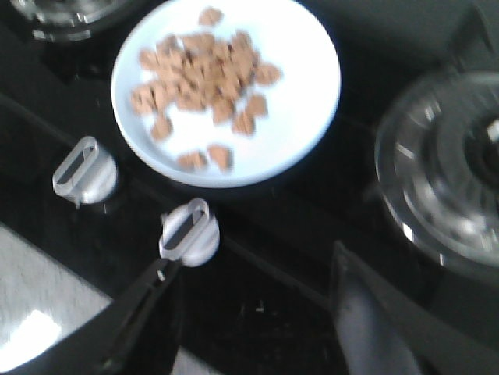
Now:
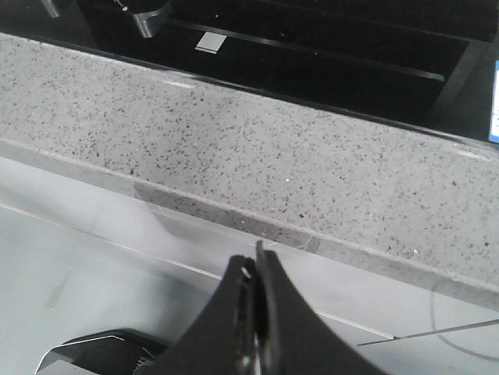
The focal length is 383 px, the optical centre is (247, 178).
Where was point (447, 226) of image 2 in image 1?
out of view
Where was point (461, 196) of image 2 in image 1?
out of view
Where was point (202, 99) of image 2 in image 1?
out of view
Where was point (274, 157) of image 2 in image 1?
out of view
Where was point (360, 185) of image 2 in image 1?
out of view
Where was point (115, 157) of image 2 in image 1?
out of view
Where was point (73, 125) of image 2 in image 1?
out of view
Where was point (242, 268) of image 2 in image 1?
on the gripper
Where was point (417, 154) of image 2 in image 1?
out of view
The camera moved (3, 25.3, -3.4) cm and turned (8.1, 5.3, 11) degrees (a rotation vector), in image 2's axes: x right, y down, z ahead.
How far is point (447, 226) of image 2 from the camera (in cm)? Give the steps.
Match in image 1: out of view, so can't triangulate
Estimated depth ≈ 22.0 cm
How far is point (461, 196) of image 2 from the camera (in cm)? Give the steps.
Match in image 1: out of view, so can't triangulate
Estimated depth ≈ 22.7 cm
